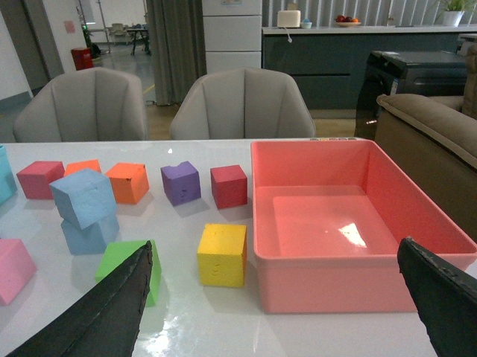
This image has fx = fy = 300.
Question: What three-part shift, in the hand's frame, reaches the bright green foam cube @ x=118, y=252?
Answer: left 0.165 meters, down 0.200 meters, forward 0.208 meters

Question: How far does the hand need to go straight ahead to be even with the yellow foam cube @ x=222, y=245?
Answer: roughly 0.220 meters

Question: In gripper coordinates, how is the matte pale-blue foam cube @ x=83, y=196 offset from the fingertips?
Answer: left 0.226 meters, down 0.155 meters, forward 0.271 meters

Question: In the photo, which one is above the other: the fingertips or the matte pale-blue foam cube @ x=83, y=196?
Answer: the matte pale-blue foam cube @ x=83, y=196

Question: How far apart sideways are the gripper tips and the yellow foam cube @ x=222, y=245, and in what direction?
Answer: left 0.030 meters

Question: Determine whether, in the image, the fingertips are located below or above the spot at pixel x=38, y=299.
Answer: above

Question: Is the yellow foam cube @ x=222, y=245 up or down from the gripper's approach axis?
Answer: down

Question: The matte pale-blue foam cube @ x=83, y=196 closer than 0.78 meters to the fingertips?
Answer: yes

